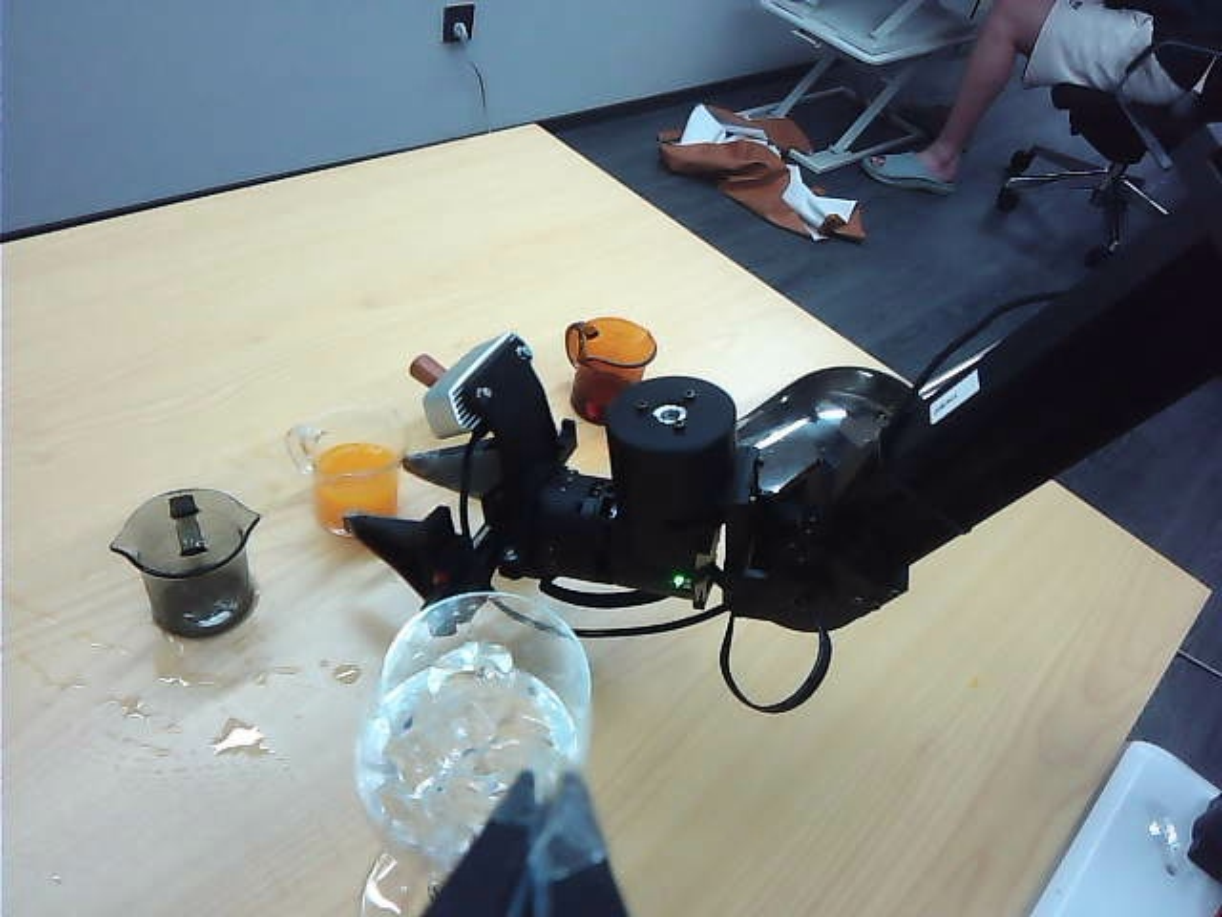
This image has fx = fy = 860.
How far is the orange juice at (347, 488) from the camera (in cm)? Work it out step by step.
Physical size ≈ 4.8 cm
Endpoints: (314, 488), (396, 488)
Apparent size = 396 − 314 = 82 px
Depth = focal length × physical size ÷ apparent size = 860 × 4.8 ÷ 82 = 50.3 cm
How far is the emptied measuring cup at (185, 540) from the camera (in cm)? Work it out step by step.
Physical size ≈ 7.8 cm
Endpoints: (185, 490), (185, 635)
Apparent size = 635 − 490 = 145 px
Depth = focal length × physical size ÷ apparent size = 860 × 7.8 ÷ 145 = 46.3 cm
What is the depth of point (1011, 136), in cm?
355.2
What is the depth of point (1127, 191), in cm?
305.6
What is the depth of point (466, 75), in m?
2.383
